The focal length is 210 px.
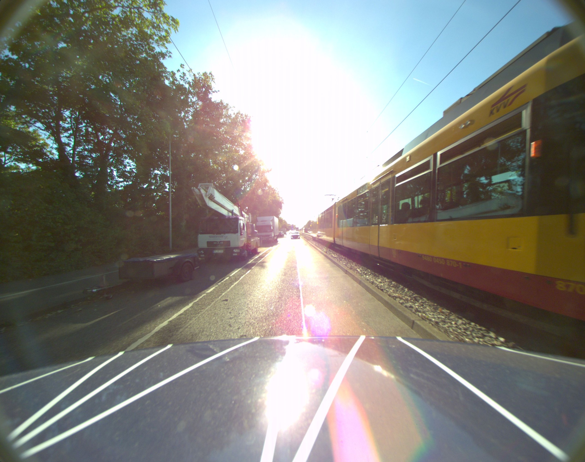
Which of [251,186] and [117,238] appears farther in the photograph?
[251,186]

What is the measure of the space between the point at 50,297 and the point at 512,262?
944 centimetres

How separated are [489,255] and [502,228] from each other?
375 millimetres

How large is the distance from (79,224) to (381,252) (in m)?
11.6

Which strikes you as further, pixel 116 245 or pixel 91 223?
pixel 116 245

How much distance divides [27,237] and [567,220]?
500 inches

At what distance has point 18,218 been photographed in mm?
6620

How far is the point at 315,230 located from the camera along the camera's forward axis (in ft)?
89.7

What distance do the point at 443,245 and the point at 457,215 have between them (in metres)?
0.60

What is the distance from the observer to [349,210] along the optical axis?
34.4 feet

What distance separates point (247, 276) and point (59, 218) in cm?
749

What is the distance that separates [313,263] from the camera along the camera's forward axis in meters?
10.0

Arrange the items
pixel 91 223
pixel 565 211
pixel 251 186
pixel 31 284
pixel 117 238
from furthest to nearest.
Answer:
pixel 251 186 > pixel 117 238 > pixel 91 223 > pixel 31 284 > pixel 565 211

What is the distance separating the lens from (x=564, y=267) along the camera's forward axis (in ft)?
6.66

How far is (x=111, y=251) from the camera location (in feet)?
38.4

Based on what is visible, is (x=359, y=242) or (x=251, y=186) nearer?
(x=359, y=242)

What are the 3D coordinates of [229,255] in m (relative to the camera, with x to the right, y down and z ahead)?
(-3.16, 1.11, 10.07)

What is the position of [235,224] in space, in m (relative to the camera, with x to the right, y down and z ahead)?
(-3.22, -0.50, 11.41)

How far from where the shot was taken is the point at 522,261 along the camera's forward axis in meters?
2.38

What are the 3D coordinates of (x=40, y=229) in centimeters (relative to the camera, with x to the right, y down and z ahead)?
(-894, -14, 727)

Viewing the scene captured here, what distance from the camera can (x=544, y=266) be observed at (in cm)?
218

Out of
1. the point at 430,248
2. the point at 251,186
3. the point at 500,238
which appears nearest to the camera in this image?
the point at 500,238

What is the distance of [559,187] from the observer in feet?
6.67
